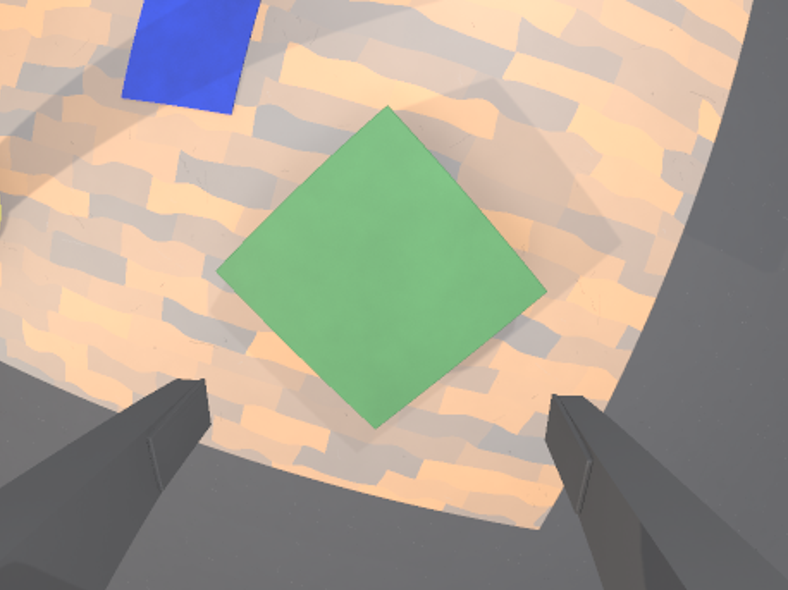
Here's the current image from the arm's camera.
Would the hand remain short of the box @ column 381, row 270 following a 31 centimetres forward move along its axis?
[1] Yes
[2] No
[2] No
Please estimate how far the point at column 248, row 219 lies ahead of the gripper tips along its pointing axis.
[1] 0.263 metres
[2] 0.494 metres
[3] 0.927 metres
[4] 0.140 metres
[1] 0.263 metres
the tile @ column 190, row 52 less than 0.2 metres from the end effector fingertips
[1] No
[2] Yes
[1] No
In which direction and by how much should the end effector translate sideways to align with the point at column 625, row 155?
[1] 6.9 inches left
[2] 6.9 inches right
[2] 6.9 inches right
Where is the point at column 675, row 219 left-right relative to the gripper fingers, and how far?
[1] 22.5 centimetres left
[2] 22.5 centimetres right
[2] 22.5 centimetres right
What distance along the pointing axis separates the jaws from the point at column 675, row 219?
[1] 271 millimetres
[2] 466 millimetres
[1] 271 millimetres
